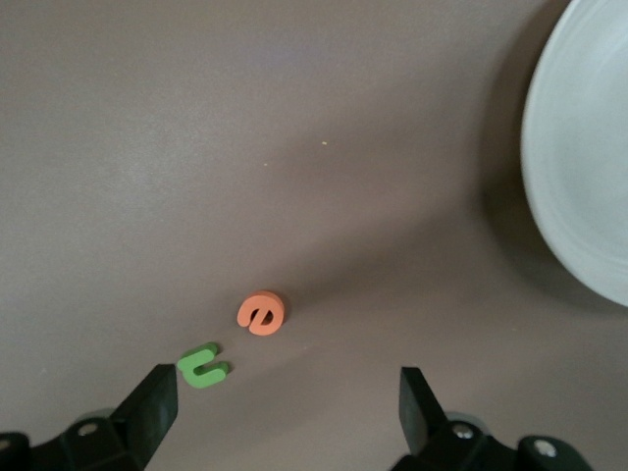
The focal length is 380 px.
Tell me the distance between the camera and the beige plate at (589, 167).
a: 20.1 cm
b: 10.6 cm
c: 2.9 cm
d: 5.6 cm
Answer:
a: 20.1 cm
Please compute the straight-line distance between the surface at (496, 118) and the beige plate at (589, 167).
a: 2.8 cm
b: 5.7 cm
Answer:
b: 5.7 cm
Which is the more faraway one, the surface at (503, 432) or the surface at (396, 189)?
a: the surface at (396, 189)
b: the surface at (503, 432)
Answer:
b: the surface at (503, 432)
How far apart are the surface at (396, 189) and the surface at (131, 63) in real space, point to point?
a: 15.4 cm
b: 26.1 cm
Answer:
a: 15.4 cm
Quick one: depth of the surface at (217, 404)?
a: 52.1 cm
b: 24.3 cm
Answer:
b: 24.3 cm
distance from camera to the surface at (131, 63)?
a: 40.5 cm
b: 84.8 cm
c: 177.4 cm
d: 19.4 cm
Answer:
d: 19.4 cm
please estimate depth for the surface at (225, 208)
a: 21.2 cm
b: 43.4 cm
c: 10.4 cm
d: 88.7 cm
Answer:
a: 21.2 cm
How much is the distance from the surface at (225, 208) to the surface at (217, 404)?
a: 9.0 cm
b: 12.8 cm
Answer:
b: 12.8 cm
